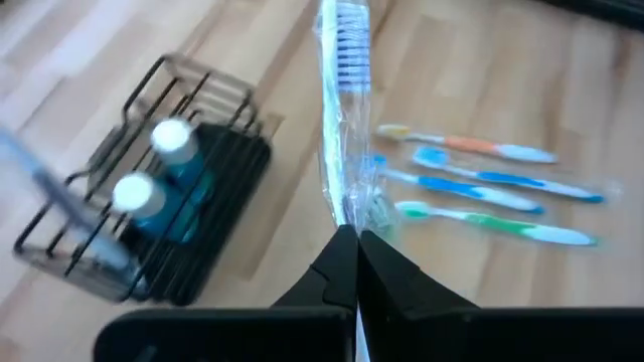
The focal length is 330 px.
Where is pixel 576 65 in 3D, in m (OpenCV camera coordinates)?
(0.278, -0.132, 0.357)

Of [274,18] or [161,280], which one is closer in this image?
[161,280]

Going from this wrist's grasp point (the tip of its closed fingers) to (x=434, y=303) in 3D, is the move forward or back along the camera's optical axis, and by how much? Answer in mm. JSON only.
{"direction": "back", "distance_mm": 50}

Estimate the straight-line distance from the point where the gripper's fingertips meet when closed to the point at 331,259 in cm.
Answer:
3.1

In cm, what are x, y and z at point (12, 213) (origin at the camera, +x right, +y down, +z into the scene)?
(-28.8, 2.7, 29.7)

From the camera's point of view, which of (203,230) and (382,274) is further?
(203,230)

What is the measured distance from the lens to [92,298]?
274mm

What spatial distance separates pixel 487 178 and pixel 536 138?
0.075 meters

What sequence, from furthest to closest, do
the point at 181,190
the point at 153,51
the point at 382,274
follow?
the point at 153,51 > the point at 181,190 > the point at 382,274

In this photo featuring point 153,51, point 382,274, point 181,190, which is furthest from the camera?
point 153,51

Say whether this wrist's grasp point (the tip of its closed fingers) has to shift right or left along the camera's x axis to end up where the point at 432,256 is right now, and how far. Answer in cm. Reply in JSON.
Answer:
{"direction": "right", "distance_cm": 8.3}

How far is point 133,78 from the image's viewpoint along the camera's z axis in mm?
336

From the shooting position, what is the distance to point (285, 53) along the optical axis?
0.350 m

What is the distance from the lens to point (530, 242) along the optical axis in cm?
29.1

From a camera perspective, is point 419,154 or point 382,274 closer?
point 382,274

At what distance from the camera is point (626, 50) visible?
0.368m

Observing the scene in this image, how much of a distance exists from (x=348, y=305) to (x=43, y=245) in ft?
1.103

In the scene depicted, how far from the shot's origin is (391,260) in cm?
8.0

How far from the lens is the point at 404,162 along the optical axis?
317 mm

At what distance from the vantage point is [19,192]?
304 millimetres

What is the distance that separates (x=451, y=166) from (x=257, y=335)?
0.308m

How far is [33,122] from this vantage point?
315 mm

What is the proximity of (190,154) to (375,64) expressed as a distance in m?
0.220

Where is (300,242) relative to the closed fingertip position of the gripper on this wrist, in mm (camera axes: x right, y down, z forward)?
(-32, 32, 181)

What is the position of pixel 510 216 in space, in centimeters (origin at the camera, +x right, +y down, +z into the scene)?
(17.1, 3.0, 29.9)

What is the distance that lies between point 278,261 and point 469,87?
10.34 inches

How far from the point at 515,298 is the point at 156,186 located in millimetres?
296
